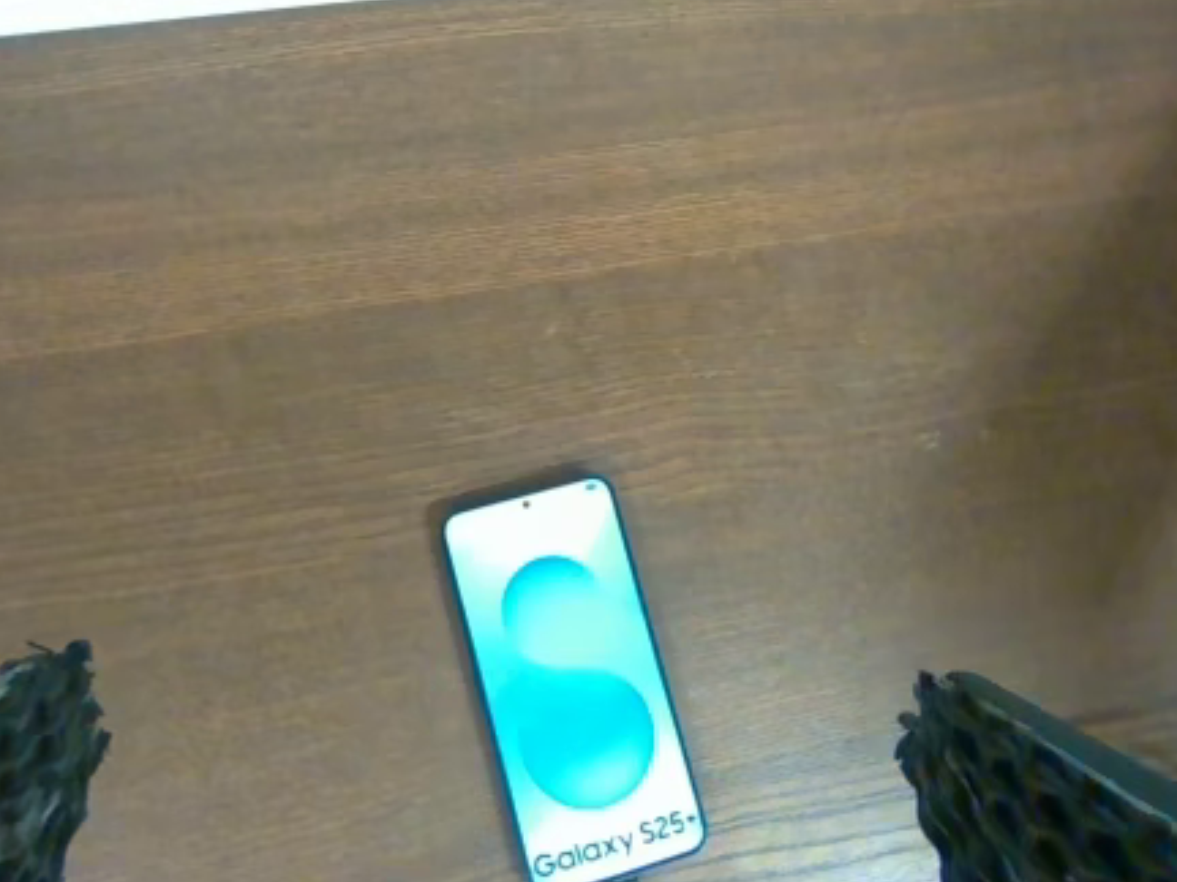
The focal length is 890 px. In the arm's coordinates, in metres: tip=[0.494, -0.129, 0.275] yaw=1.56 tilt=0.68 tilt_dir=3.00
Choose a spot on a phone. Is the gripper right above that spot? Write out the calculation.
Phone: at (557, 624)
Where the gripper would land: (441, 622)
Error right in the picture ≈ 0.048 m
Error up in the picture ≈ 0.000 m
Picture right, in the arm's axes = (cos(yaw), sin(yaw)) = (cos(1.56), sin(1.56)) = (0.011, 1.000)
Picture up, in the arm's axes = (-sin(yaw), cos(yaw)) = (-1.000, 0.011)
Move = error right · picture right + error up · picture up = 0.048 · (0.011, 1.000) + 0.000 · (-1.000, 0.011) = (0.001, 0.048) m
New position = tip + move = (0.494, -0.129) + (0.001, 0.048) = (0.495, -0.081) m
Distance to move = √(0.001² + 0.048²) = 0.048 m
Lined up (within 0.02 m)? 0.048 ≥ 0.02, so no
